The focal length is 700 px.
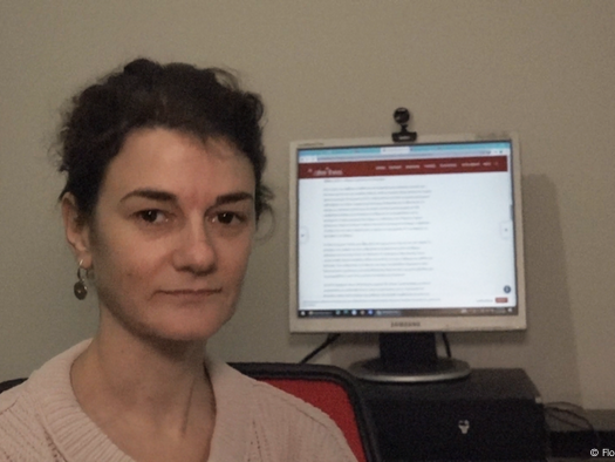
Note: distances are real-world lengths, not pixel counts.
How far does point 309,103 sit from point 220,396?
0.87 meters

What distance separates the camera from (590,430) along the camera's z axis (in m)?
1.33

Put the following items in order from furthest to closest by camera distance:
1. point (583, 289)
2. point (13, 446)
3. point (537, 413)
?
point (583, 289)
point (537, 413)
point (13, 446)

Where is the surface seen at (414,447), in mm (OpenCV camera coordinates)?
(194, 395, 1287)

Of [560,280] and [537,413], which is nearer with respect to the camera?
[537,413]

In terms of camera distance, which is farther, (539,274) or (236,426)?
(539,274)

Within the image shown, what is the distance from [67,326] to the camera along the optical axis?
1.68m

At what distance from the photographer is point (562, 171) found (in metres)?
1.57

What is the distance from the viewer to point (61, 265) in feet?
5.53

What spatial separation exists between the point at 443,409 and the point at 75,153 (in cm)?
79

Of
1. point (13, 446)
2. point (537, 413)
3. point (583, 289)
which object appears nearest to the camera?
point (13, 446)

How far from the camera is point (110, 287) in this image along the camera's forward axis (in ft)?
2.70

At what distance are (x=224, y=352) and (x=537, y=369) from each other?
710 millimetres

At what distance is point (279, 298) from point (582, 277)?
0.68 m

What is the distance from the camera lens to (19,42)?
66.7 inches

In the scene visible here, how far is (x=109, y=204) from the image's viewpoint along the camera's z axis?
0.82 meters

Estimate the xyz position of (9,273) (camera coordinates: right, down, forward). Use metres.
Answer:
(-0.72, 0.10, 1.68)

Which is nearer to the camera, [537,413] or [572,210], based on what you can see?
[537,413]

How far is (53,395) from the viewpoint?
0.82 metres

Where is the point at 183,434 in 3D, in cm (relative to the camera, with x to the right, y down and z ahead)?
(-16, 26, 89)

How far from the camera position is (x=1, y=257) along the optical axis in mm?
1687

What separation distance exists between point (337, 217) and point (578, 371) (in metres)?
0.64

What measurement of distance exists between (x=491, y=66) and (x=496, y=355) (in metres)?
0.65
